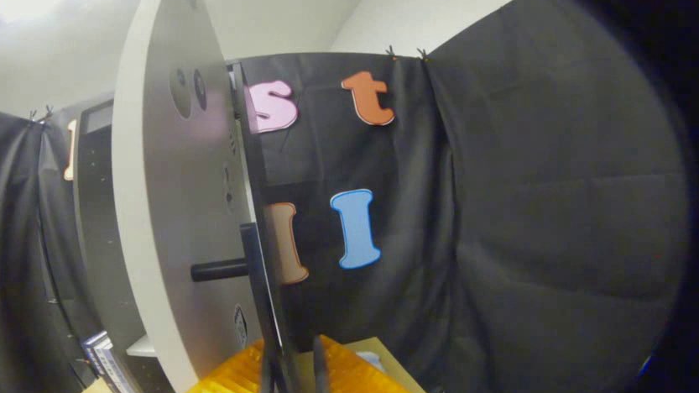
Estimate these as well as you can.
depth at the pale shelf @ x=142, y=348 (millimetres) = 344
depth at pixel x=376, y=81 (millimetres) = 1017
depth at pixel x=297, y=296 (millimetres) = 784
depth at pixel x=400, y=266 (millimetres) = 916
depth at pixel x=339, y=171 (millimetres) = 898
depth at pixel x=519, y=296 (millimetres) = 688
